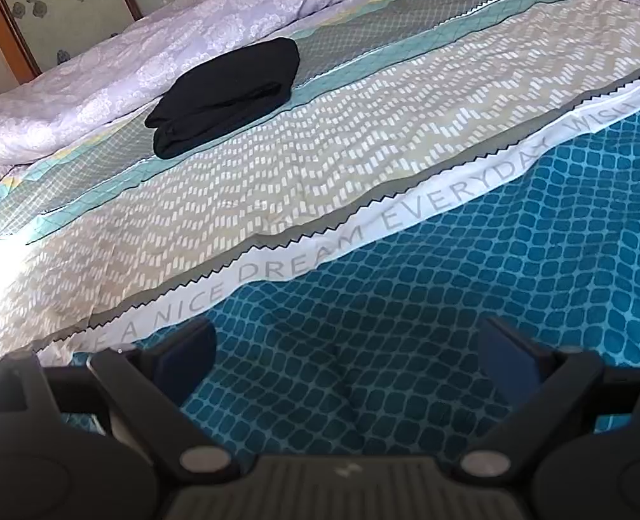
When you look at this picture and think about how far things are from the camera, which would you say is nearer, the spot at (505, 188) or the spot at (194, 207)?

the spot at (505, 188)

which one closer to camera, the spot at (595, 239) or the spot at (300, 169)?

the spot at (595, 239)

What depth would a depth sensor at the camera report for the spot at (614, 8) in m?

0.43 m

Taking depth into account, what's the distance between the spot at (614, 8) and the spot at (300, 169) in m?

0.43 m

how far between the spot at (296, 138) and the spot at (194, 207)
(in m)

0.13 m

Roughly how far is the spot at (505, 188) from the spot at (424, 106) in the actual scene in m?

0.17 m

